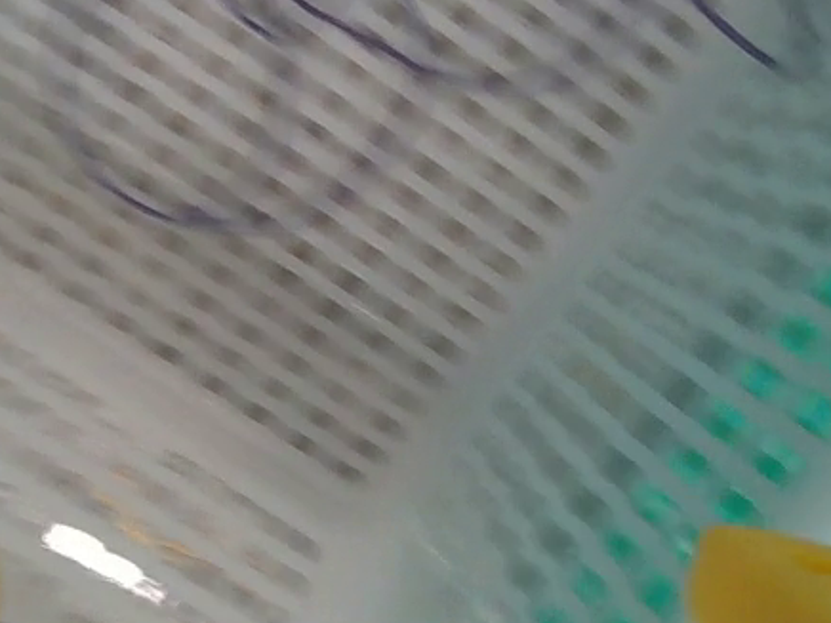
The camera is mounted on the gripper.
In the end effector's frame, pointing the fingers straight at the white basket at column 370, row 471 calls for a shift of 1.0 cm right and 7.4 cm down.
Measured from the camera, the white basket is 22.3 cm away.
